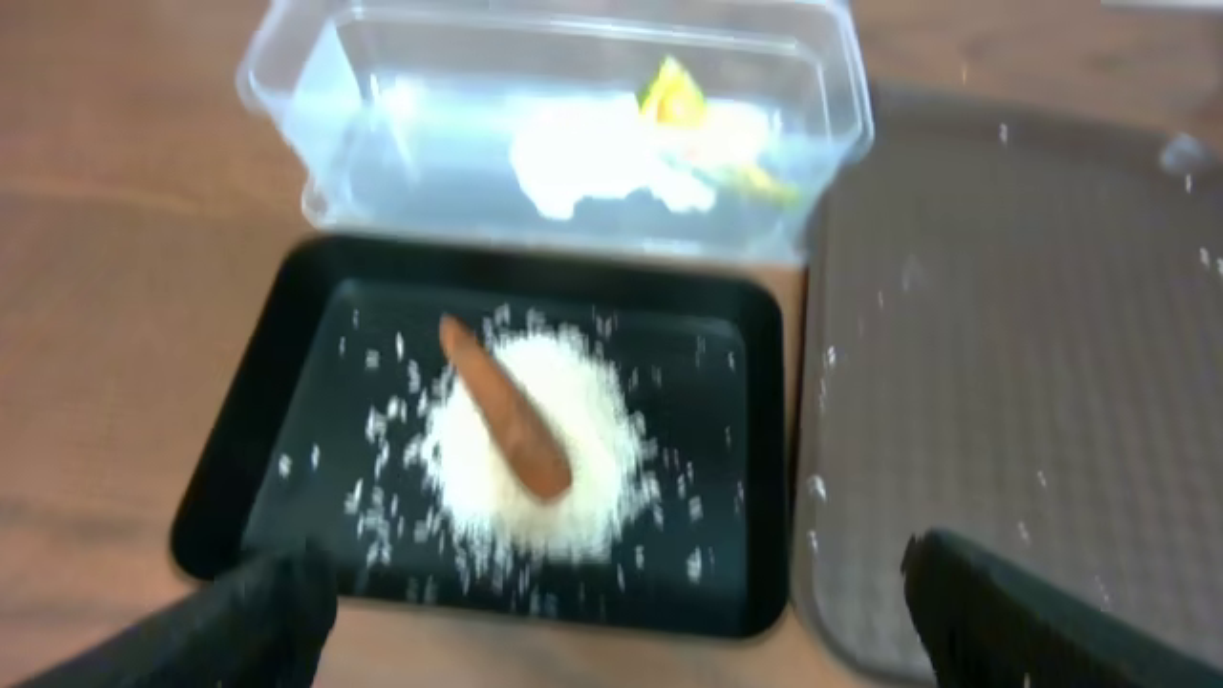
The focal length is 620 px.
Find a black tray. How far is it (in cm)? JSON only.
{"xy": [364, 289], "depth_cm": 36.9}
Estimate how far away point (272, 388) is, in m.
0.323
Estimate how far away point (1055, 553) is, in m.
0.320
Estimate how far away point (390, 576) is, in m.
0.298
